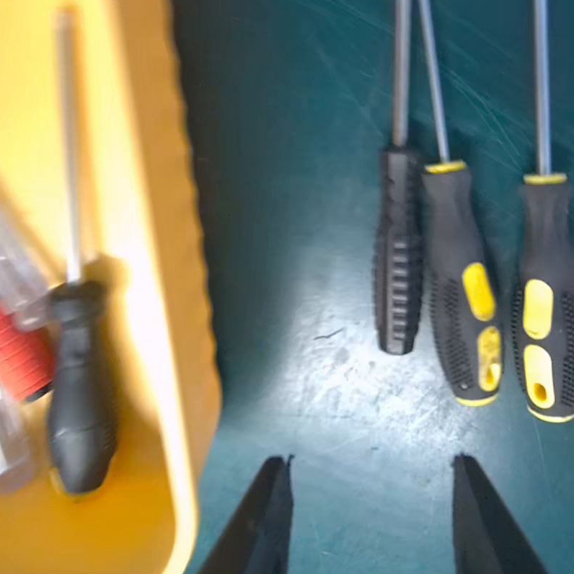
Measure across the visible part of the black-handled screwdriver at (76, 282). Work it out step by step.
Real span: about 17.7 cm
Edge pixels: (67, 10), (84, 493)
Span in pixels = sqrt((84 - 67)^2 + (493 - 10)^2) = 483 px
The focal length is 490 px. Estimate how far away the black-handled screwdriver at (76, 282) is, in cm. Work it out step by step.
Depth = focal length * real span / span in pixels = 490 * 17.7 / 483 = 18.0 cm
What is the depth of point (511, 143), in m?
0.179
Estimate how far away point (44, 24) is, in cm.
18.4
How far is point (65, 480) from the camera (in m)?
0.196
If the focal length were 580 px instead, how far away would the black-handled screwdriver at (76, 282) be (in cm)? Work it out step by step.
Depth = focal length * real span / span in pixels = 580 * 17.7 / 483 = 21.3 cm
